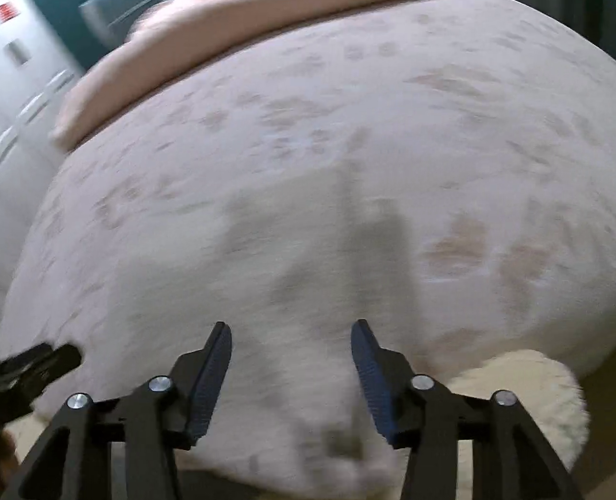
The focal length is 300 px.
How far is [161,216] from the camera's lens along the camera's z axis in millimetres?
392

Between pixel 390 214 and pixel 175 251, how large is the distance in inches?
10.06

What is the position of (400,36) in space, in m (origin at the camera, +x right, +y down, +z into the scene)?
(0.211, -0.464, 0.493)

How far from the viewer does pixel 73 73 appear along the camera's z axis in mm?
1248

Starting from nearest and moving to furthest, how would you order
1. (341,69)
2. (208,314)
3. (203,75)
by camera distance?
1. (208,314)
2. (341,69)
3. (203,75)

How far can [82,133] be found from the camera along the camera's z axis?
0.74 metres

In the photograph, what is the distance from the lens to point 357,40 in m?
0.52

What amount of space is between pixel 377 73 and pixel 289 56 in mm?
236

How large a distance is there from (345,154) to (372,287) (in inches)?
6.79

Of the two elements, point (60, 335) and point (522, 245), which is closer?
point (522, 245)

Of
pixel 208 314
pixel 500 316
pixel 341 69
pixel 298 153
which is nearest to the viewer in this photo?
pixel 500 316

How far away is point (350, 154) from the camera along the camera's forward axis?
0.33 metres

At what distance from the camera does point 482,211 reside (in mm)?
226

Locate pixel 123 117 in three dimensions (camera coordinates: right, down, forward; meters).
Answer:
(-0.576, -0.425, 0.724)

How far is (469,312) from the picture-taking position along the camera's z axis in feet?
0.63

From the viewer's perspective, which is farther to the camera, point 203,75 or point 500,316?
point 203,75

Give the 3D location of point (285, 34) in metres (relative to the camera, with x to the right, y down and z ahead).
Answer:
(-0.051, -0.586, 0.640)

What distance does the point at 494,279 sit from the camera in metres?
0.20

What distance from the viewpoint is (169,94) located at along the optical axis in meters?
0.66

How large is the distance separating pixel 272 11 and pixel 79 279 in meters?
0.80

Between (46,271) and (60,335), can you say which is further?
(46,271)

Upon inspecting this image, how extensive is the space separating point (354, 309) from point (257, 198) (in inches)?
7.01
